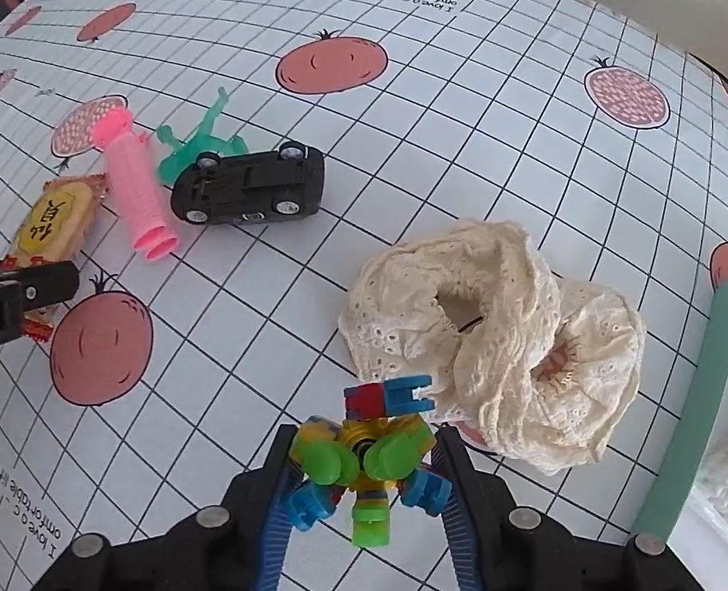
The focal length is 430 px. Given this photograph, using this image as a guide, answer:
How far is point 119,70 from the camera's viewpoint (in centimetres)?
29.9

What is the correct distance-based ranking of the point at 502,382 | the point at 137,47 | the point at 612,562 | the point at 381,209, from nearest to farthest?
the point at 612,562 → the point at 502,382 → the point at 381,209 → the point at 137,47

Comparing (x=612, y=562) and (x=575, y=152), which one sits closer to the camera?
(x=612, y=562)

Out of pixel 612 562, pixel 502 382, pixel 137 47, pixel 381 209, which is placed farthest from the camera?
pixel 137 47

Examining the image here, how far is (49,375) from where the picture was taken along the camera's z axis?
213 millimetres

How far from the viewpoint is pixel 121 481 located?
0.183 m

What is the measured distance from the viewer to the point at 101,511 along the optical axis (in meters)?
0.177

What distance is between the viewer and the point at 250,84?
0.268 m

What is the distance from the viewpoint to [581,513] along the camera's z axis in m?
0.160

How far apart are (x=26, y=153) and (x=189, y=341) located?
27.0cm

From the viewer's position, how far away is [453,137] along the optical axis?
9.00 inches

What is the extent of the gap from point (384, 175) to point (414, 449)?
6.39 inches

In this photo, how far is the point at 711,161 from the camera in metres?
0.212

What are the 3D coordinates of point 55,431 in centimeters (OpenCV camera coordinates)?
(-18.4, 8.0, 19.8)

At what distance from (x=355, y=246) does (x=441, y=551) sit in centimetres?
15.0

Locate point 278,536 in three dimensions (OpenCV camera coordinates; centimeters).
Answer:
(-1.8, 5.0, 7.9)

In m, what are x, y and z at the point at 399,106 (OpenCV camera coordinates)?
(0.022, -0.114, 0.241)

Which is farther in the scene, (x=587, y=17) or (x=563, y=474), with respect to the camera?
(x=587, y=17)

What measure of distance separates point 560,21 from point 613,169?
158 mm

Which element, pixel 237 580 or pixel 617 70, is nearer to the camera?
pixel 237 580

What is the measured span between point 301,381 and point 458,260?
3.47 inches

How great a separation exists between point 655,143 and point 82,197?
372 mm

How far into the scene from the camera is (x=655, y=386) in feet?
0.565
